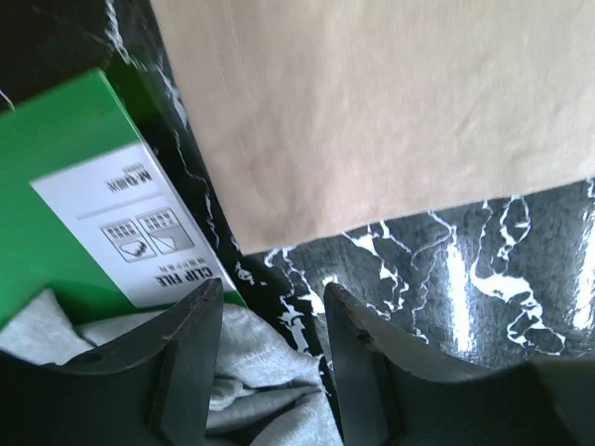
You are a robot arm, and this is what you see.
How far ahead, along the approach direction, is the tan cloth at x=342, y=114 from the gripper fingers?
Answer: 0.037m.
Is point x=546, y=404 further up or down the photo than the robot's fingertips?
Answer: In the photo, point x=546, y=404 appears further down.
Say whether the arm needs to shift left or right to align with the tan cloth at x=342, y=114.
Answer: I'd say right.
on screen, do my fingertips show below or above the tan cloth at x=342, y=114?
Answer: The fingertips appear below the tan cloth at x=342, y=114 in the picture.
